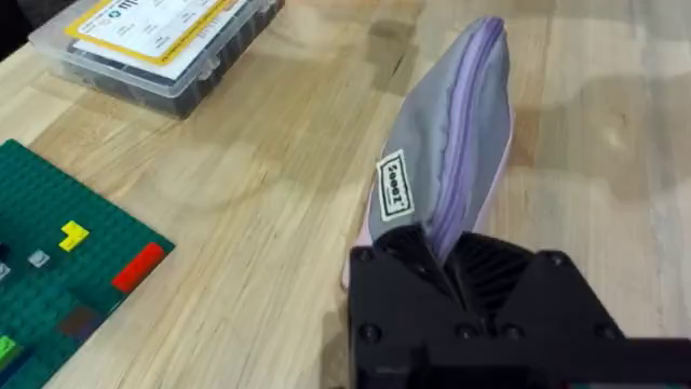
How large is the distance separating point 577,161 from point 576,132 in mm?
34

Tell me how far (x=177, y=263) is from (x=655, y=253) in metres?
0.333

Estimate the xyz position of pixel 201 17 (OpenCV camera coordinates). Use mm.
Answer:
(-120, -153, 335)

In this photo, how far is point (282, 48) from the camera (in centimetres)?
37.7

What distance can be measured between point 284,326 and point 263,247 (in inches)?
2.16

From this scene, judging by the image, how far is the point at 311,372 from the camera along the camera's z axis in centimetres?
22.6

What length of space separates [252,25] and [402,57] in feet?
0.477

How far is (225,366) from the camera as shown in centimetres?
22.4

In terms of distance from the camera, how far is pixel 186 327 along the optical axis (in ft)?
0.769

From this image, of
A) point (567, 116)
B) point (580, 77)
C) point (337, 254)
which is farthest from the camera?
point (580, 77)

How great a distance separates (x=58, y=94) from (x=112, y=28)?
73 millimetres

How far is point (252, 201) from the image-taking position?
0.932 ft

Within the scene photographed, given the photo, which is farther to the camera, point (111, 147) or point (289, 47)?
point (289, 47)

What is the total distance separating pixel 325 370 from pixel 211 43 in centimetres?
26.5

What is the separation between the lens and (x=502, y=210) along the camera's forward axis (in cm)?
29.3

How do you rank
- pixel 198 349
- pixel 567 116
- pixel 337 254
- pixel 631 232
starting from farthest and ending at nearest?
pixel 567 116, pixel 631 232, pixel 337 254, pixel 198 349

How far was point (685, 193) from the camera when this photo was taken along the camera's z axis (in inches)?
12.29

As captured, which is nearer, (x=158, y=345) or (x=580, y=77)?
(x=158, y=345)

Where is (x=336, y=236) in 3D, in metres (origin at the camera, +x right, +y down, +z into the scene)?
(-0.004, 0.026, 0.273)

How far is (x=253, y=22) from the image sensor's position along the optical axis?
14.52 inches

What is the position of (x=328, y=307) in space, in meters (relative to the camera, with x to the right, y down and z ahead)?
(-0.009, 0.068, 0.246)

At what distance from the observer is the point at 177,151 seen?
30.4 cm

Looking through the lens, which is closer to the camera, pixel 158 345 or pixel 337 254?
pixel 158 345
